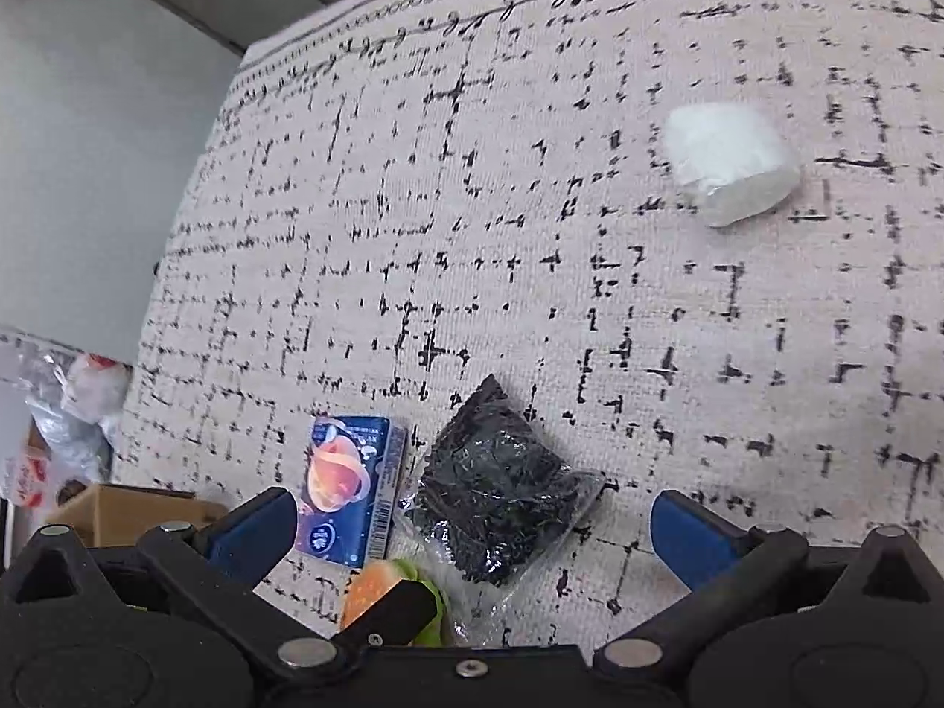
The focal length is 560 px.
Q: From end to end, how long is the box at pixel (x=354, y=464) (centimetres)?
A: 6.9 cm.
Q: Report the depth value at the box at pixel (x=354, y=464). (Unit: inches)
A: 9.7 in.
